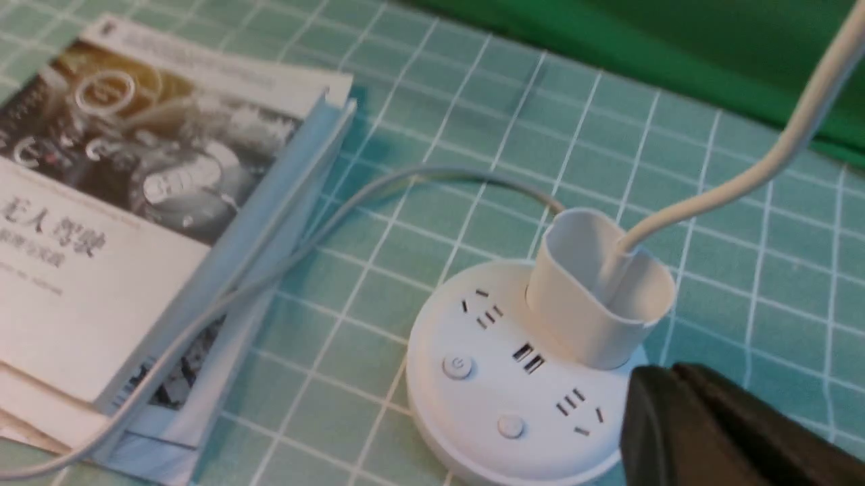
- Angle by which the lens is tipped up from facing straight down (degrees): 32 deg
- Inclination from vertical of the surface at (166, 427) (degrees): 87 deg
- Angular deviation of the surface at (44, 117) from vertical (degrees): 89 deg
